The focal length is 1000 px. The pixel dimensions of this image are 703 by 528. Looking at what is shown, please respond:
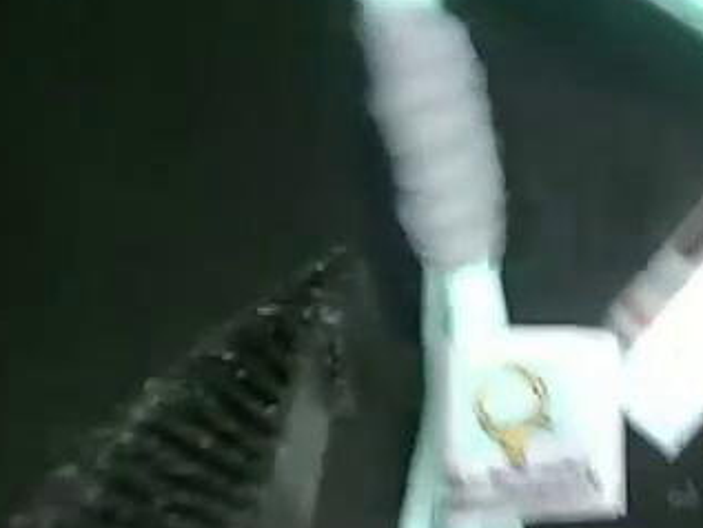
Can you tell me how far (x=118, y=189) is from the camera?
159mm

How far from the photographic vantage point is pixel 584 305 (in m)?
0.170

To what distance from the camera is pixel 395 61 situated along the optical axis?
0.500ft

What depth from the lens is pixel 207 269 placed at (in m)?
0.163

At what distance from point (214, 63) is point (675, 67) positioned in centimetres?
7.5

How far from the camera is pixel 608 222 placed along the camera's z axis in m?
0.167

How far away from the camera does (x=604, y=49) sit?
0.158 m

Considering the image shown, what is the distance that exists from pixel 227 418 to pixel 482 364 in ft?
0.175

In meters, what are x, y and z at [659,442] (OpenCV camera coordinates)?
(0.054, 0.032, 0.178)

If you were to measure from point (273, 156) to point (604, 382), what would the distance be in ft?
0.201

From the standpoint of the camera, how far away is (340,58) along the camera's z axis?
0.510ft

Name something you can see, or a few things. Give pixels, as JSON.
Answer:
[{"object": "zip cord", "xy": [426, 143]}]

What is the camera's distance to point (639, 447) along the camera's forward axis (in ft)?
0.584

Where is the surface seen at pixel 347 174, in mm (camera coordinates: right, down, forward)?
(-1, -14, 161)

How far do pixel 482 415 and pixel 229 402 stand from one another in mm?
53
